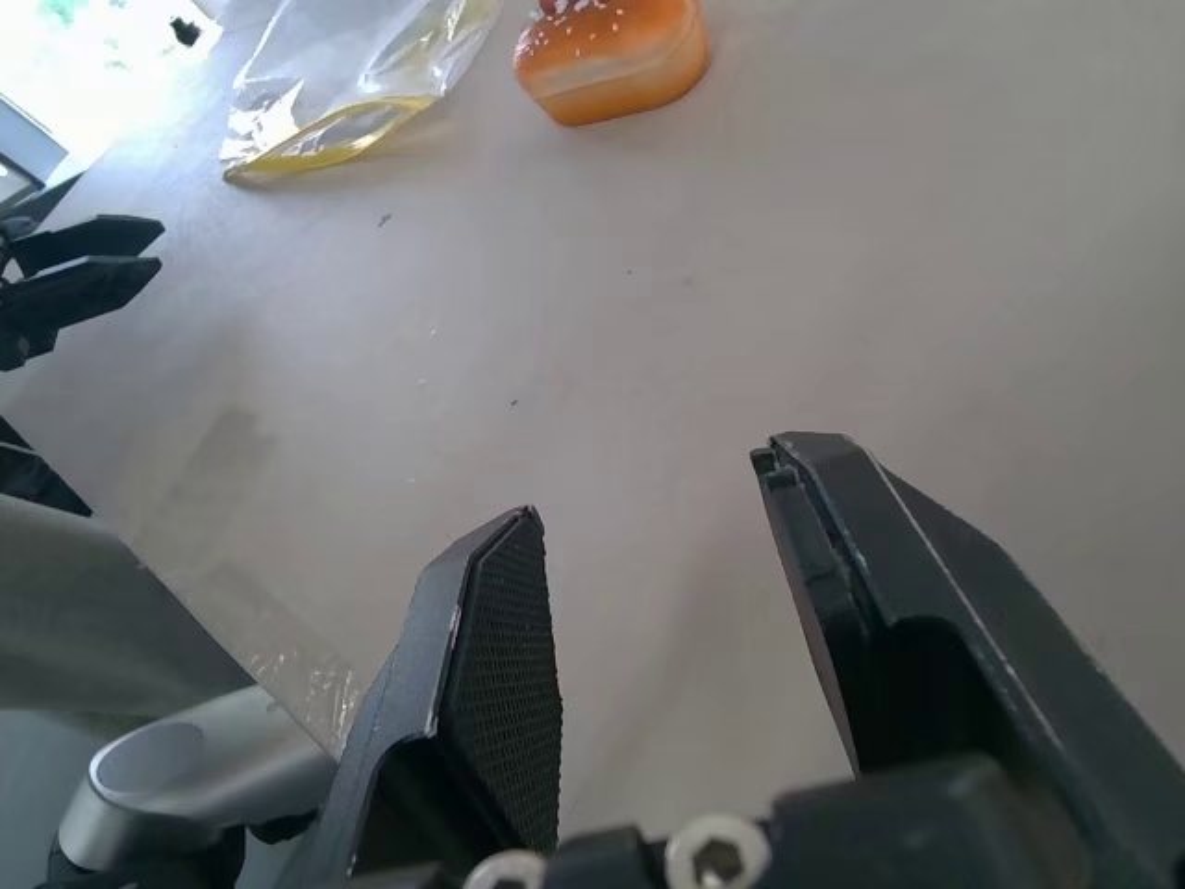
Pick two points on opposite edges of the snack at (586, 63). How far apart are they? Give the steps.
Actual span ≈ 7.5 cm
Edges: (513, 63), (710, 63)
Span in the image = 710 - 513 = 197 px
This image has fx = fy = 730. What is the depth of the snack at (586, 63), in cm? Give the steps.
Depth = focal length × actual span / span in the image = 730 × 7.5 / 197 = 27.8 cm
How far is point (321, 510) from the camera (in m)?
0.249
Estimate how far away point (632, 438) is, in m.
0.199
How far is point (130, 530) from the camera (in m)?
0.316
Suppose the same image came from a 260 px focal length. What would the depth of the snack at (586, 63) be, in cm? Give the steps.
Depth = focal length × actual span / span in the image = 260 × 7.5 / 197 = 9.9 cm
